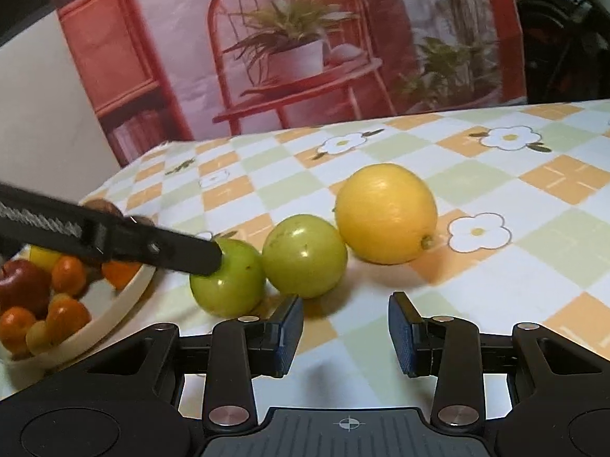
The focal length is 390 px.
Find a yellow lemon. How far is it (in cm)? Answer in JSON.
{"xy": [387, 211], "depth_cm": 19.9}
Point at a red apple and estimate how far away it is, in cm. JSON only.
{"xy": [21, 284], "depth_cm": 24.1}
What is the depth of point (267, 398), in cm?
16.5
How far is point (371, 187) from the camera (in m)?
0.210
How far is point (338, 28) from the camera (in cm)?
91.5
